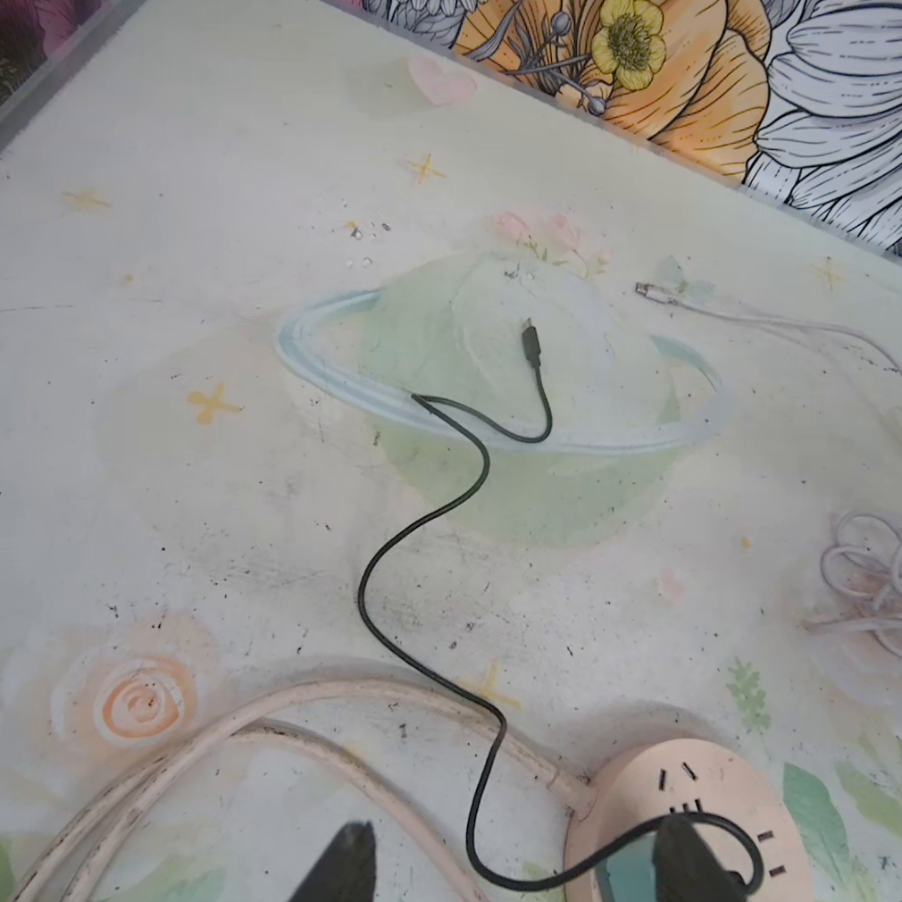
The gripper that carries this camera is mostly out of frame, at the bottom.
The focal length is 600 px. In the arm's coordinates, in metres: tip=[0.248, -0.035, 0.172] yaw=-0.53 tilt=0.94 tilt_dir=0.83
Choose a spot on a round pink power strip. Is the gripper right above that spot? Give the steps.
Round pink power strip: pixel (679, 774)
Where the gripper would land: (414, 838)
Offset right in the image ≈ 0.109 m
Offset up in the image ≈ 0.022 m
Image right, in the arm's axes = (cos(yaw), sin(yaw)) = (cos(-0.53), sin(-0.53)) = (0.863, -0.506)
Image up, in the arm's axes = (-sin(yaw), cos(yaw)) = (0.506, 0.863)
Move = offset right × image right + offset up × image up = 0.109 × (0.863, -0.506) + 0.022 × (0.506, 0.863) = (0.105, -0.036) m
Goal = tip + move = (0.248, -0.035) + (0.105, -0.036) = (0.353, -0.071) m
Length of the move = √(0.105² + (-0.036)²) = 0.111 m
Lined up (within 0.02 m)? 0.111 ≥ 0.02, so no
